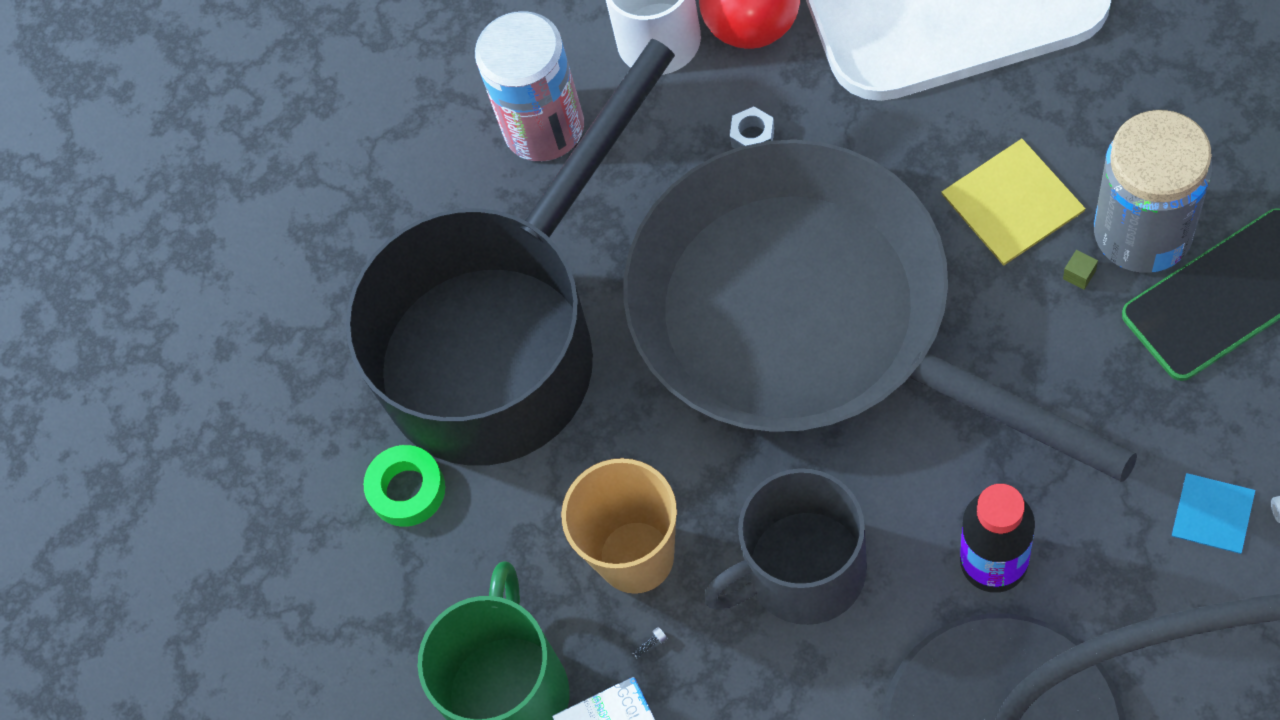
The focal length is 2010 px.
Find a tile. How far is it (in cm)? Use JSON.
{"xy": [1213, 513], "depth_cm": 141.5}
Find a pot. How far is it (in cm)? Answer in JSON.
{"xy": [487, 312], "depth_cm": 154.8}
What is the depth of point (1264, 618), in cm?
112.9
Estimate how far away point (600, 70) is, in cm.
162.9
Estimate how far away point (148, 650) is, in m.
1.474
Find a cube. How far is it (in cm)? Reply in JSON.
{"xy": [1080, 269], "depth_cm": 148.6}
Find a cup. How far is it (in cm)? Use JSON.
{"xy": [622, 523], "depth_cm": 146.1}
